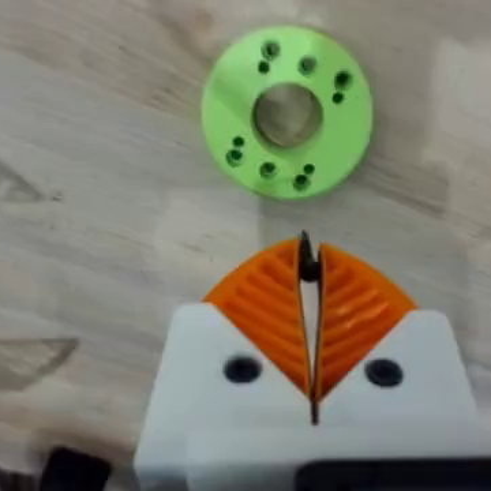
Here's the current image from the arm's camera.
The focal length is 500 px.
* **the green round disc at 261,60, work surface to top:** 2.1 cm.
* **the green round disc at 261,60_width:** 8.6 cm.
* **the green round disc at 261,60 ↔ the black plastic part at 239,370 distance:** 17.5 cm.
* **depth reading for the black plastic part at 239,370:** 11.2 cm.
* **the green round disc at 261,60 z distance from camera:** 24.2 cm.
